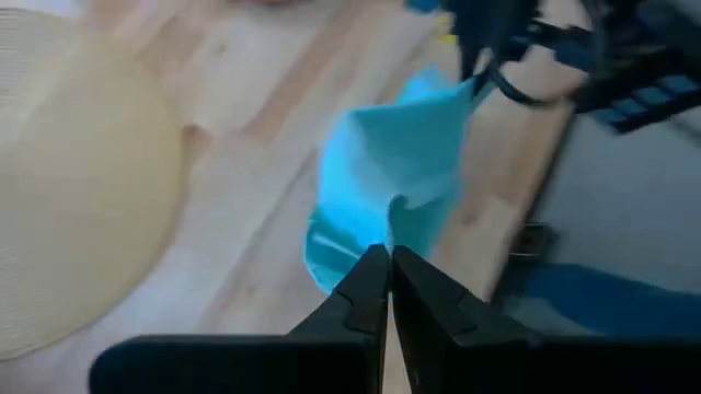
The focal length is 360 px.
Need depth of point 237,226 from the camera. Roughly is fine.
Approximately 15 in
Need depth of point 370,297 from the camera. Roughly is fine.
Approximately 3 in
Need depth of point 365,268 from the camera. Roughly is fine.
Approximately 3 in
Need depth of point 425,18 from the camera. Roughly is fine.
Approximately 19 in
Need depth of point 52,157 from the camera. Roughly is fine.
Approximately 14 in
